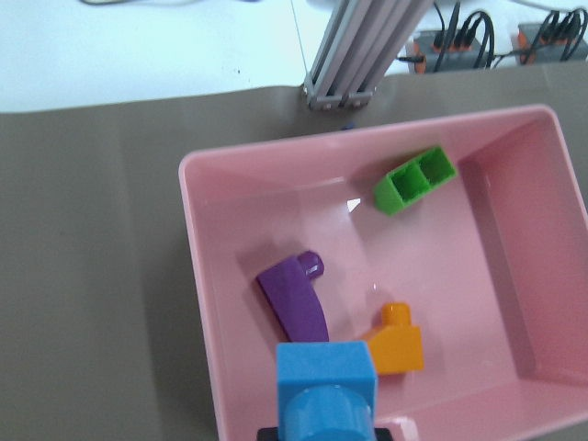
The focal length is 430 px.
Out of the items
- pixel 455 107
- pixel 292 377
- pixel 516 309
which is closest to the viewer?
pixel 292 377

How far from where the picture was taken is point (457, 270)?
1.428 feet

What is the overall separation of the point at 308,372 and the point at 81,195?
0.326 m

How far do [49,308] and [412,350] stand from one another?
1.035 feet

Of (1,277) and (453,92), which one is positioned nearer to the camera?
(1,277)

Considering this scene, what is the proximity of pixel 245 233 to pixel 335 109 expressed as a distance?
6.37 inches

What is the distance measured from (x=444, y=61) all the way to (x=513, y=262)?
295mm

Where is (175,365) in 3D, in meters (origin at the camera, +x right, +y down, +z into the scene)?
(-0.102, 0.123, 0.369)

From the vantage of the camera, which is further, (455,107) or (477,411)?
(455,107)

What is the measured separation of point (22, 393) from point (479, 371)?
0.407m

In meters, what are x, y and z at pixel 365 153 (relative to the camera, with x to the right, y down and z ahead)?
(0.062, -0.061, 0.378)

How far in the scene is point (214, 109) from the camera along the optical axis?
0.427 metres

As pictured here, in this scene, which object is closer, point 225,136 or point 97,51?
point 225,136

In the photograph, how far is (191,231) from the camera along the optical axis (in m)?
0.296

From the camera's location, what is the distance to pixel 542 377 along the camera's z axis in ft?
1.359

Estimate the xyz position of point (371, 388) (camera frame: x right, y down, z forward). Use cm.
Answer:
(2.4, 5.2, 13.6)

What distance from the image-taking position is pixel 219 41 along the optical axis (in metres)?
0.566

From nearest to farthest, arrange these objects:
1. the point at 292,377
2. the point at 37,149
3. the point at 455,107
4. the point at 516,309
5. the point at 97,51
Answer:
the point at 292,377 < the point at 37,149 < the point at 516,309 < the point at 455,107 < the point at 97,51

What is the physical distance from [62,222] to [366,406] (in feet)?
1.118

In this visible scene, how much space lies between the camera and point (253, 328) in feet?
1.271

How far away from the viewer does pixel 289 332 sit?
363mm

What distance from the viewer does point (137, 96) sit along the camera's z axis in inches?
20.85

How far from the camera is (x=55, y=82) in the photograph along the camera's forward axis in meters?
0.517
